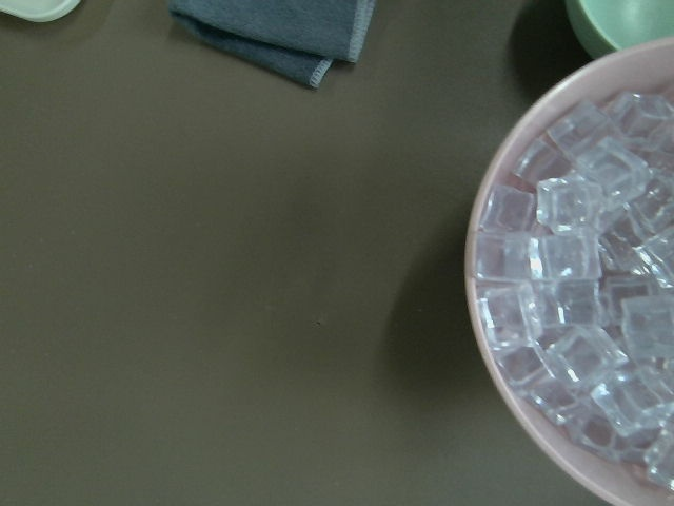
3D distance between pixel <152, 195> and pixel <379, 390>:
196 millimetres.
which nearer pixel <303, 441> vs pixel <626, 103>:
Pixel <626, 103>.
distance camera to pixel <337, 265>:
308 millimetres.
